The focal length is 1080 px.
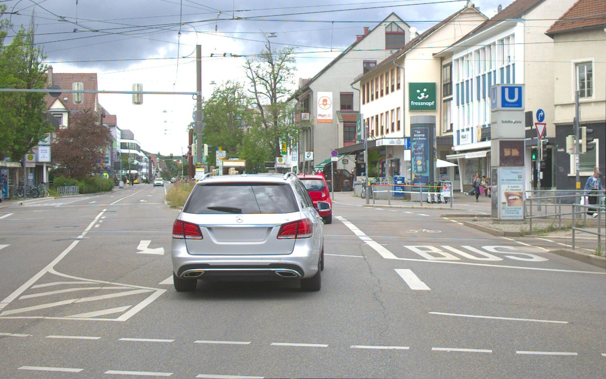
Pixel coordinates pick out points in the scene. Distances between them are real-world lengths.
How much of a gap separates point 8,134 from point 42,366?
6129 centimetres

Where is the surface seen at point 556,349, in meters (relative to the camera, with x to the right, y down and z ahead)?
(2.19, 1.40, 9.27)

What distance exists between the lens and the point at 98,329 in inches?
411

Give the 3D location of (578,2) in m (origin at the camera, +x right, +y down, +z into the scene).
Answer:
(15.58, -10.24, 60.84)

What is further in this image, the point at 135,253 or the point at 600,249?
the point at 600,249

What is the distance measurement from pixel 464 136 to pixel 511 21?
553 inches

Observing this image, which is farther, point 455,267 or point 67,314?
point 455,267

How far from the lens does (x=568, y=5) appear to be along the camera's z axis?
60814 millimetres

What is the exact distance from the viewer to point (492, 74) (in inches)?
2671

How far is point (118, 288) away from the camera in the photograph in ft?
46.0

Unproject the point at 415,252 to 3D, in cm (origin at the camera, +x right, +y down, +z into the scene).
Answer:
(217, 126, 2043)

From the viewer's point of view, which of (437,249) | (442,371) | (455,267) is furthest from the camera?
(437,249)

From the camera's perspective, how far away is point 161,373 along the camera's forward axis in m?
8.23

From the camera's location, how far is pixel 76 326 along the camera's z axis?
1062cm

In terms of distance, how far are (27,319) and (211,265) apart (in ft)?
6.96

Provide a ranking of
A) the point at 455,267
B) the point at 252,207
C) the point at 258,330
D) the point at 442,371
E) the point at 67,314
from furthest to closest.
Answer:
1. the point at 455,267
2. the point at 252,207
3. the point at 67,314
4. the point at 258,330
5. the point at 442,371

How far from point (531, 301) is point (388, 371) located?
16.1 ft

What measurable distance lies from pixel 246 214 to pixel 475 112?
6084 centimetres

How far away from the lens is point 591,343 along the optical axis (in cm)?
973

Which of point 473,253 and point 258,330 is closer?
point 258,330

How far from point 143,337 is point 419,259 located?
9.36m

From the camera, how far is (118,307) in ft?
40.0

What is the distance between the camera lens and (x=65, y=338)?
999 centimetres
